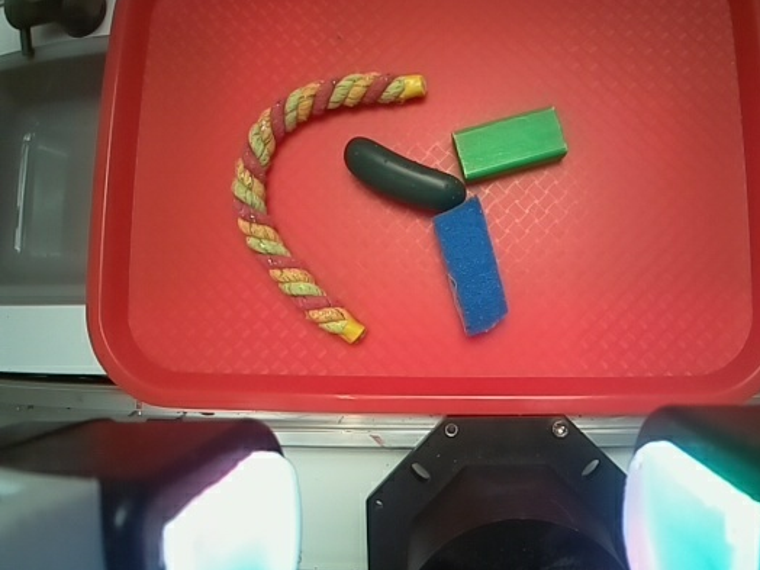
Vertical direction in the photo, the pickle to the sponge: down.
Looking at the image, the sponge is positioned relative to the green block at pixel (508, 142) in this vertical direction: down.
